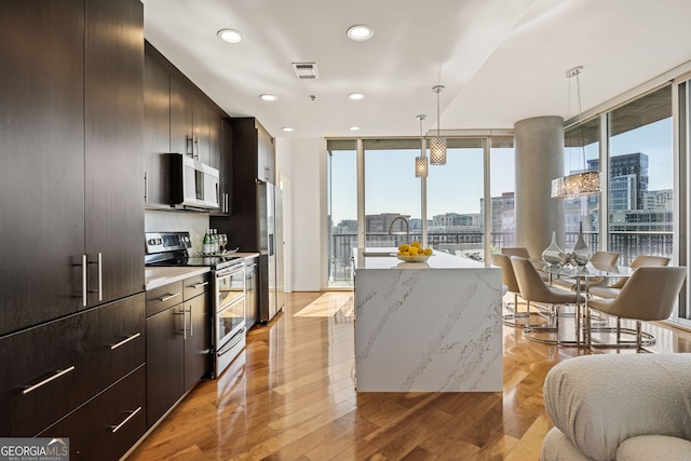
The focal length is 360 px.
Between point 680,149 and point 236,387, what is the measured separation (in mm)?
5138

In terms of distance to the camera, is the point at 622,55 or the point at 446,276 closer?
the point at 446,276

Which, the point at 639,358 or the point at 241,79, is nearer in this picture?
the point at 639,358

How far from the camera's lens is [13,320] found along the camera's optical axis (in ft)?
3.65

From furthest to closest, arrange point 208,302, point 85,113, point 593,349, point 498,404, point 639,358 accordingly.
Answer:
point 593,349 > point 208,302 > point 498,404 > point 85,113 > point 639,358

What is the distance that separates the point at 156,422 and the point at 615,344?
378cm

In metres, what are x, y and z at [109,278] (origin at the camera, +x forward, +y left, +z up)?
(1.57, 1.04, -0.21)

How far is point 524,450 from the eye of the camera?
1758 mm

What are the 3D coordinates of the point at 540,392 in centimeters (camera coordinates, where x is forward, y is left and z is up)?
(237, -130, -108)

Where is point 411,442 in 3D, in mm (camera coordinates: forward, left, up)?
(1850, -344, -1098)

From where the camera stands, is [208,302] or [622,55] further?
[622,55]

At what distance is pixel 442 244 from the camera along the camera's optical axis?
6258mm

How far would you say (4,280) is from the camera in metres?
1.09

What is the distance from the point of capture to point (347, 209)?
623 cm

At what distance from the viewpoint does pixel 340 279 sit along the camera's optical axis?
6.36 metres

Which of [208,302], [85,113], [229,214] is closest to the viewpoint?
[85,113]

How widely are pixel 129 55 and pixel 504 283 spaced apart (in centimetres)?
412

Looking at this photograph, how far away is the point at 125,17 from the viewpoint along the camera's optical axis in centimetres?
174

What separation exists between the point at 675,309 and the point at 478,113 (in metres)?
3.41

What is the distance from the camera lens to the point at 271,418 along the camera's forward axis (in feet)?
6.84

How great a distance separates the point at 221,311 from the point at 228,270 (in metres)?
0.35

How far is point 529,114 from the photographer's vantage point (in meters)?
5.47

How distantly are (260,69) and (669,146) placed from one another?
4633 mm
